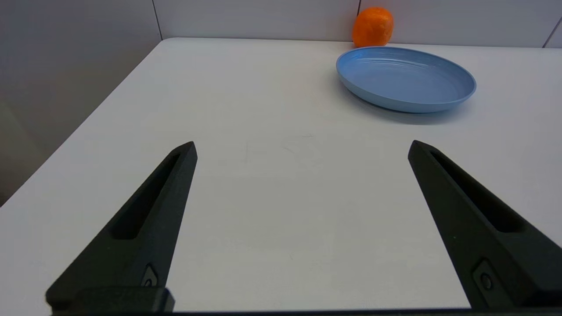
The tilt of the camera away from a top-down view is 49 deg.
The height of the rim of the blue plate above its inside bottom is 0.02 m.
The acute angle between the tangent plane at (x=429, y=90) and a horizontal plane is 1 deg.
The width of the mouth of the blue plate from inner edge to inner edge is 0.19 m.
